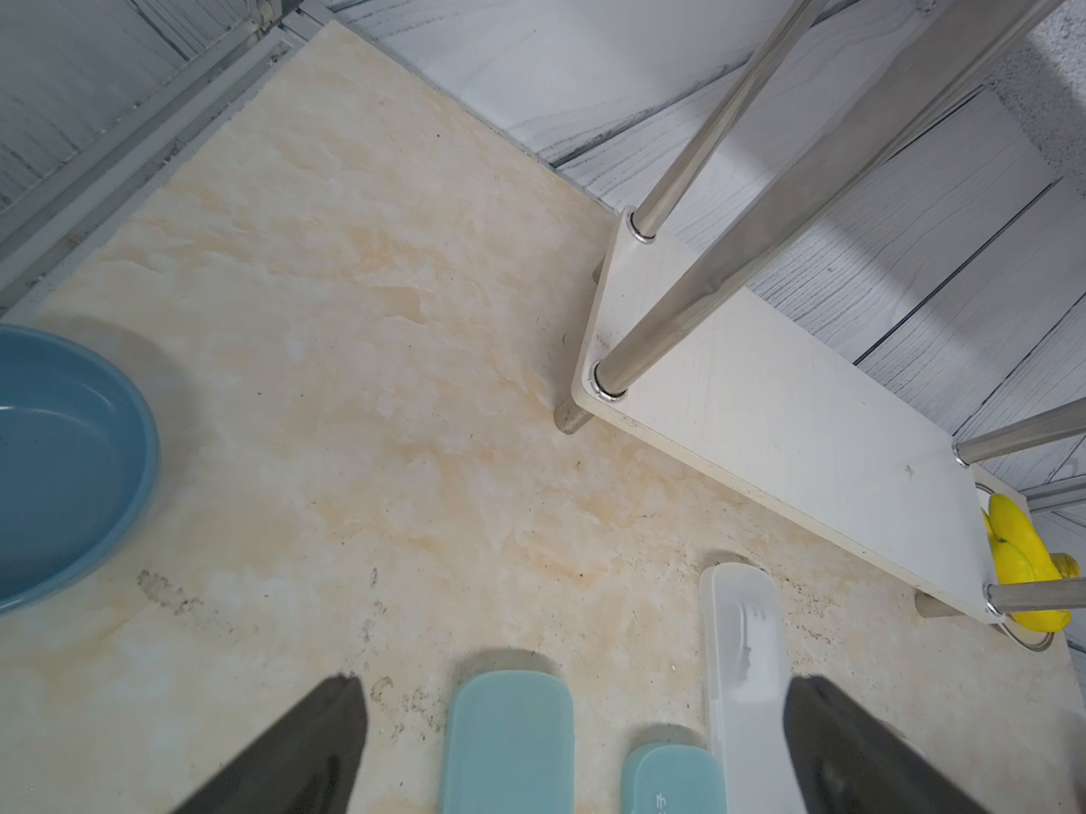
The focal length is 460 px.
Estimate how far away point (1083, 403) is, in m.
0.433
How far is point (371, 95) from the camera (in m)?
0.386
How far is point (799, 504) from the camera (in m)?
0.362
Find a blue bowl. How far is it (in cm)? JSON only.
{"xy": [27, 453], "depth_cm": 21.3}
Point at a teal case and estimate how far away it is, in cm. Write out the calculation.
Location: (507, 770)
Opposite edges: (446, 742), (573, 742)
Size in the image = 573 - 446 = 127 px
Real size ≈ 7.5 cm
Depth = focal length × real size / size in the image = 460 × 7.5 / 127 = 27.2 cm
